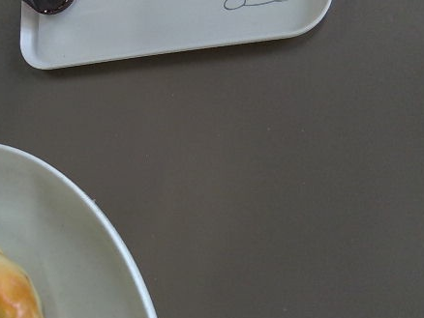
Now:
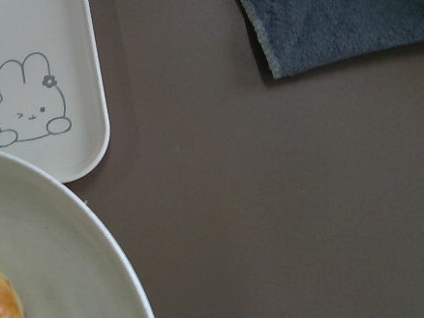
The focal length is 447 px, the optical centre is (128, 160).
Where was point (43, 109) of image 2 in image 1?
out of view
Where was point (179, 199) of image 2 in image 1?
[383, 61]
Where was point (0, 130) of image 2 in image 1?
out of view
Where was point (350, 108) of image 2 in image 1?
out of view
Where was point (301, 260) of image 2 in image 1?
out of view
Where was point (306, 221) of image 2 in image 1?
out of view
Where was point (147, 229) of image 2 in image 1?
[349, 84]
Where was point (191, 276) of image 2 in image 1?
[383, 125]
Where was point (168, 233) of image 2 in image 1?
[368, 88]
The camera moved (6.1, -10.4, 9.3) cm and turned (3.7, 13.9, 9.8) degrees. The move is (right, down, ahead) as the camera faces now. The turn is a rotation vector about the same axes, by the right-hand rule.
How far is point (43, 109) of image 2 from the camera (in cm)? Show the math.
In image 1: out of view, so can't triangulate
Estimated depth ≈ 32.2 cm
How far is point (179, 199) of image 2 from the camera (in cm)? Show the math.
In image 1: (383, 61)
Lens distortion: small
With the camera's turn undone = (383, 61) rotated by (-3.7, -13.9, -9.8) degrees = (237, 70)
Parallax in y = 70 - 199 = -129 px
Pixels from centre = 70 - 160 = -90 px
Depth = (focal length · move down - pixels from centre · move ahead) / parallax = (447 · (-10.4) - (-90) · 9.3) / (-129) = (-4648.8 - (-837)) / (-129) = -3811.8 / (-129) = 29.5 cm
